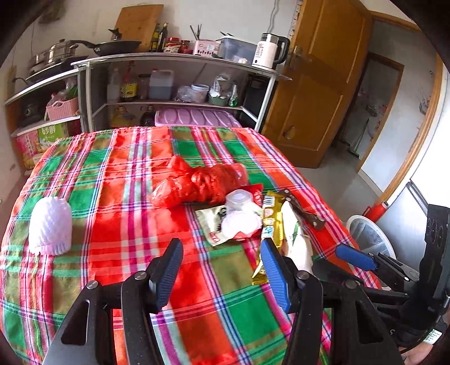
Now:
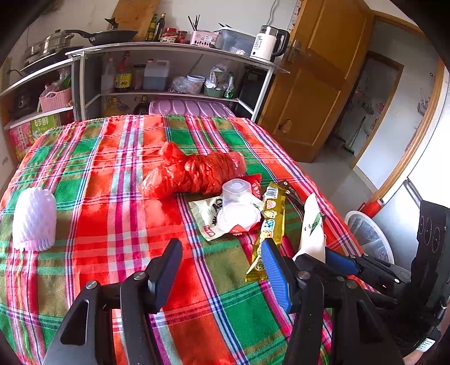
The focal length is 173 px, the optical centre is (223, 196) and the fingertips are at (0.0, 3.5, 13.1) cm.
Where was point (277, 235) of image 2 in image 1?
[277, 240]
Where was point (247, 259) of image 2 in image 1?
[249, 263]
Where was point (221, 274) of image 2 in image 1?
[225, 276]
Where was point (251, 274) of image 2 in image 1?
[256, 277]
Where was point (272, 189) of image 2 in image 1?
[270, 198]
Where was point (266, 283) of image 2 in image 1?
[266, 285]
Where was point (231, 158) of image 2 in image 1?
[234, 169]
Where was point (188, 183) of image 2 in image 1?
[195, 193]
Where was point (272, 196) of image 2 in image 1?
[269, 204]
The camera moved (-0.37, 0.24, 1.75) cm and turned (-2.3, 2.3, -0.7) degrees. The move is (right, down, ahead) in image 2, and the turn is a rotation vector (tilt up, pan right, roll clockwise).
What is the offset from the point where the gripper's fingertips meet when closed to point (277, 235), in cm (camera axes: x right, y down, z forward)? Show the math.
In image 1: (277, 240)
Lens distortion: small
Corrected for the turn = (277, 240) rotated by (2.3, -2.3, 0.7) degrees = (269, 233)
Disparity in x = 269 - 277 = -8 px, too small to triangulate
Depth by eye: about 16.0 cm
Right of the camera: about 5.3 cm
Down from the camera: about 3.8 cm
Offset = (right, down, depth) - fingertips = (5.3, 3.8, 16.0) - (0.0, 3.5, 13.1) = (5.3, 0.3, 2.9) cm
Between the fingers? no
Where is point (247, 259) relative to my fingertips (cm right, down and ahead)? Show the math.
In image 1: (249, 263)
Lens distortion: small
Corrected for the turn = (249, 263) rotated by (2.3, -2.3, 0.7) degrees = (241, 255)
Disparity in x = 241 - 247 = -6 px, too small to triangulate
Depth by eye: about 17.2 cm
Right of the camera: about 2.5 cm
Down from the camera: about 6.6 cm
Offset = (right, down, depth) - fingertips = (2.5, 6.6, 17.2) - (0.0, 3.5, 13.1) = (2.5, 3.1, 4.1) cm
Between the fingers? no
